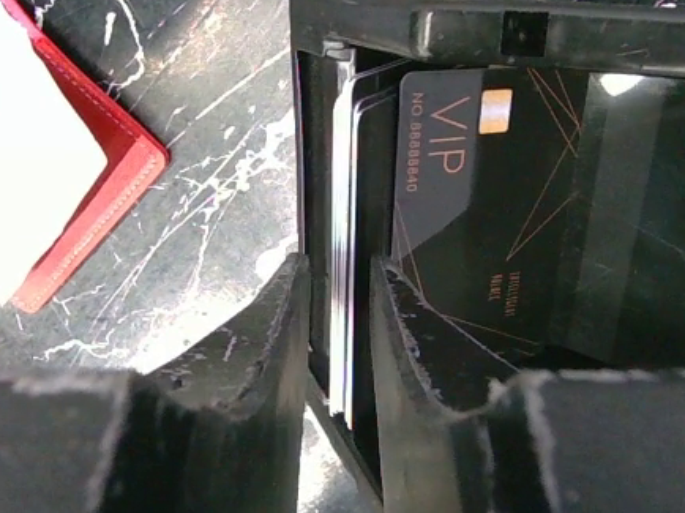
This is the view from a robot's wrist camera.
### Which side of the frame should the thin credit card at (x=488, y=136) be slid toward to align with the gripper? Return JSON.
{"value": "left"}

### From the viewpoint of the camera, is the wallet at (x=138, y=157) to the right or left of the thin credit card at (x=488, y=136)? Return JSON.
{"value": "left"}

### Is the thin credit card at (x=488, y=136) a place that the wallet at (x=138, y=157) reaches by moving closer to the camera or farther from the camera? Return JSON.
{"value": "closer"}

